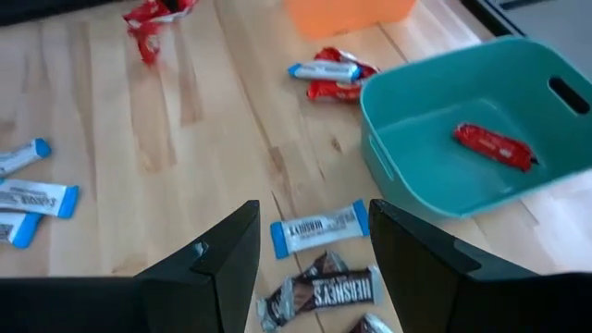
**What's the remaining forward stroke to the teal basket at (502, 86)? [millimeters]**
245

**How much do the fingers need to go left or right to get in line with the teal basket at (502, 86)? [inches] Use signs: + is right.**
8.7

